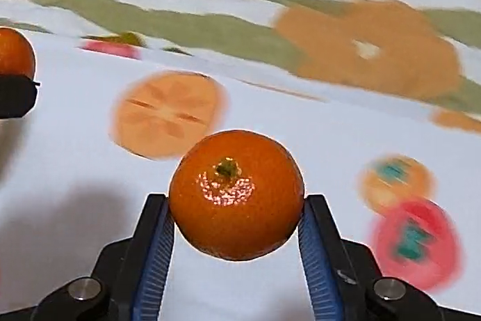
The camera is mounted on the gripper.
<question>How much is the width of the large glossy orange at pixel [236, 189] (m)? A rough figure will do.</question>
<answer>0.04 m, roughly.</answer>
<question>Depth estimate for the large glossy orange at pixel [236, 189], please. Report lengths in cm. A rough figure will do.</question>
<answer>That's 11 cm.</answer>
